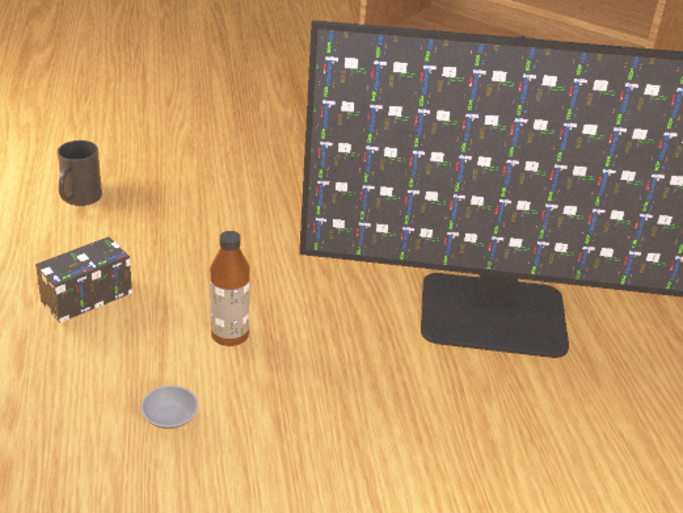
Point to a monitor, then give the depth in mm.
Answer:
[530, 169], 1395 mm

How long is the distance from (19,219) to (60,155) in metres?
0.135

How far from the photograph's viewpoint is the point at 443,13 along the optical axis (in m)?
2.491

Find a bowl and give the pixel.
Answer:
(169,407)

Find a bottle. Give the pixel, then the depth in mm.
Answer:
(230,291), 1395 mm

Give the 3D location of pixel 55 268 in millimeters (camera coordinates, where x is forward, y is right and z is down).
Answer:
(1458, -429, 18)

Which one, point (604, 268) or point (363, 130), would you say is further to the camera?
point (604, 268)

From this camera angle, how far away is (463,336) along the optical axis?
1.497m

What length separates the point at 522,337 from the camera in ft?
4.936

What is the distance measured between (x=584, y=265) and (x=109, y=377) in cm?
71.0

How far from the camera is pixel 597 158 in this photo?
54.13 inches

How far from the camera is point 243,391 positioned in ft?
4.535

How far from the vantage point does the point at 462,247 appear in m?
1.482

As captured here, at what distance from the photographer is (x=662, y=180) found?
1386mm

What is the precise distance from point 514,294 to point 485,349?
4.19 inches

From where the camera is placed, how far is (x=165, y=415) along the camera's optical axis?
132.9cm

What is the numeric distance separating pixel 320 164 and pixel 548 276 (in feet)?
1.256

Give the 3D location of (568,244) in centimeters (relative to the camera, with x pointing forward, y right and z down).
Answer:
(146.2, 32.9, -1.7)

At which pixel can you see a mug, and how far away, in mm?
(79, 173), 1687 mm
